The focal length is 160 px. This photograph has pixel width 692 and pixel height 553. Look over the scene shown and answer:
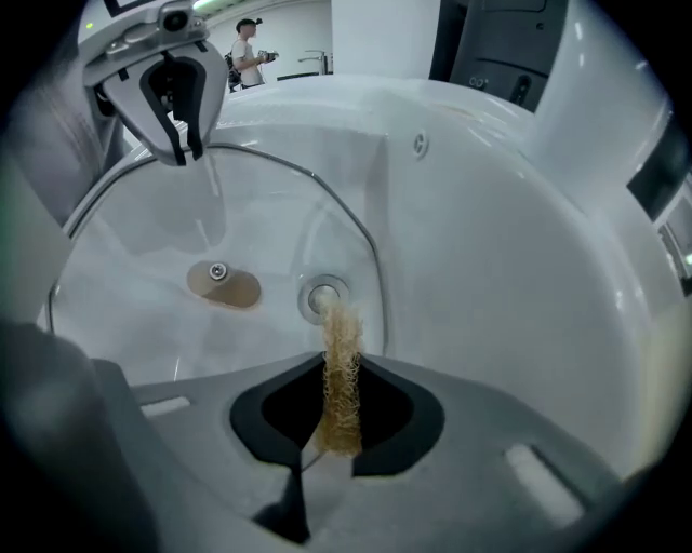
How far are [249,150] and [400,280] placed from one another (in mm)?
267

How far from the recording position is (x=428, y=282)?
0.105m

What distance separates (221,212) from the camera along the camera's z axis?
0.676 feet

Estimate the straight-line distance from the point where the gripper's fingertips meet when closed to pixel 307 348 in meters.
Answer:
0.061

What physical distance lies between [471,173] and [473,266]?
0.051 m

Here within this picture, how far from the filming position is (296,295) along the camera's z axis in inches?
7.29

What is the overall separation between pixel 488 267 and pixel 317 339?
15.4 cm

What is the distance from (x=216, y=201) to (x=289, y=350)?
24.4 centimetres

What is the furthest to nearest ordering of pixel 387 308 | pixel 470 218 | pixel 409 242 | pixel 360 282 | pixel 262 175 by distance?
pixel 262 175 > pixel 360 282 > pixel 387 308 > pixel 409 242 > pixel 470 218

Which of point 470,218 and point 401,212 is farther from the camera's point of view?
point 401,212

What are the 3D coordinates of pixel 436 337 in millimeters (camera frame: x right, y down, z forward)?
(59, 41, 90)

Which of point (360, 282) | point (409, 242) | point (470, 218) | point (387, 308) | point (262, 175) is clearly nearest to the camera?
point (470, 218)

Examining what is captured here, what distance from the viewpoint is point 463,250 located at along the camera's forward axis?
76 millimetres

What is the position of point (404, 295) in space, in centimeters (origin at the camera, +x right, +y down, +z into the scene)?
(5.4, 2.0, 13.5)

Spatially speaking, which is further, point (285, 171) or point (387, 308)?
point (285, 171)

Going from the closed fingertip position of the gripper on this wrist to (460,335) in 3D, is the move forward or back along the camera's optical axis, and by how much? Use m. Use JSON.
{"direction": "back", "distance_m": 0.035}

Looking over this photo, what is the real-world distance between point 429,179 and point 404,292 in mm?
93

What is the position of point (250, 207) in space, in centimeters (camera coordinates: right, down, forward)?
(-13.6, -9.6, 21.3)

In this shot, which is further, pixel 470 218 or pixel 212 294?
pixel 212 294

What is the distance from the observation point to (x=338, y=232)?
218mm

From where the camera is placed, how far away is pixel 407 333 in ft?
0.402

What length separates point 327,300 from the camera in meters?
0.181

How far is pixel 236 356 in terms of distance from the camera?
0.144 metres

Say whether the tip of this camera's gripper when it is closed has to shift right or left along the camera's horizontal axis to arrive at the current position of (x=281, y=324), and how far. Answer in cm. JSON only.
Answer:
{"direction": "left", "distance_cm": 6.0}

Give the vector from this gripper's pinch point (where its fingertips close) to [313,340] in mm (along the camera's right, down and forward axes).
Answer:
(-23, 17, 53)

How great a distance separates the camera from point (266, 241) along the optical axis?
20.7cm

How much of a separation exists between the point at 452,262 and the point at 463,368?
0.058 meters
